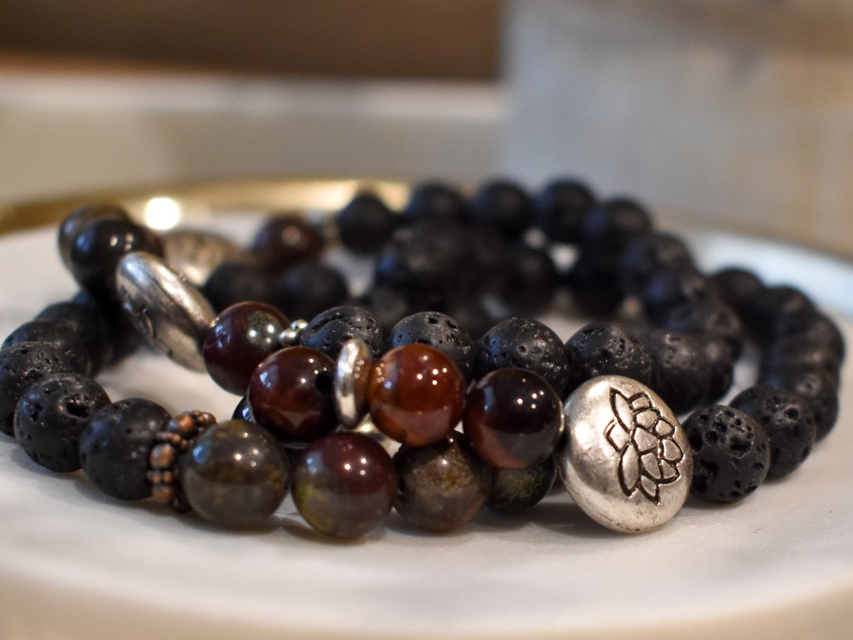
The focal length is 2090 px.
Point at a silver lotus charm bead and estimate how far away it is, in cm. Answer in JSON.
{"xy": [625, 455], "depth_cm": 16.3}
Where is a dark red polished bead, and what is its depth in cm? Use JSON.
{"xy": [416, 394], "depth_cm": 16.3}
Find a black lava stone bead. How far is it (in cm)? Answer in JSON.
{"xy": [121, 446], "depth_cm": 16.0}
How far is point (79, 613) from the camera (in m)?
0.147
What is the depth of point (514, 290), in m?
0.218
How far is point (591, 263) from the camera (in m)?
0.218
